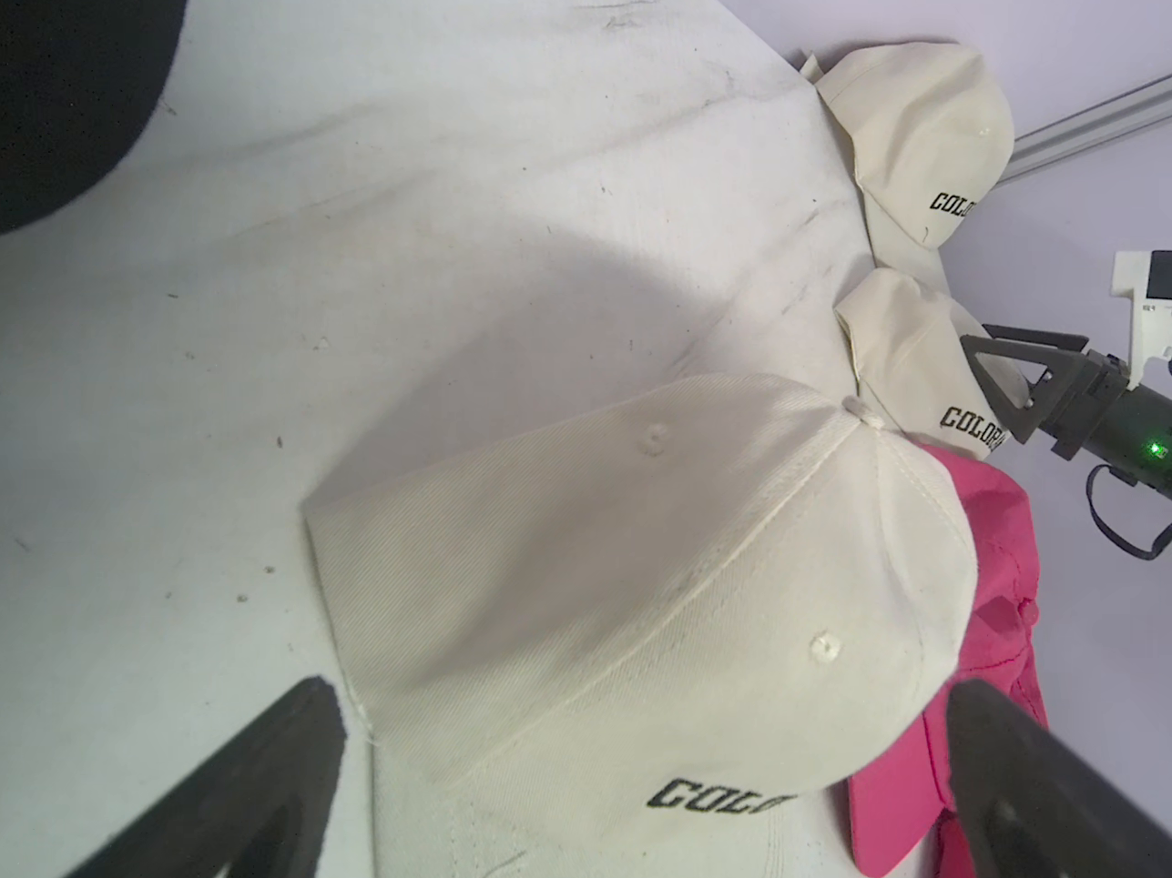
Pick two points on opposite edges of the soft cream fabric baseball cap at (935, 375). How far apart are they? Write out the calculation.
Actual span ≈ 15.1 cm
Edges: (851, 291), (1002, 442)
Span in pixels = √((1002 - 851)² + (442 - 291)²) = 214 px
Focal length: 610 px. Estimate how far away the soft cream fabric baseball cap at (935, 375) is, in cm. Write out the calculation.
Distance from the camera = focal length × actual span / span in pixels = 610 × 15.1 / 214 = 43.0 cm
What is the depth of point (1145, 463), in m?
0.42
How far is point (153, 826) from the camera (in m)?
0.07
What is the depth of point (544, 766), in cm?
14.1
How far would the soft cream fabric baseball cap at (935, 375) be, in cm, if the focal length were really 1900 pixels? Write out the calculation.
Distance from the camera = focal length × actual span / span in pixels = 1900 × 15.1 / 214 = 134.1 cm
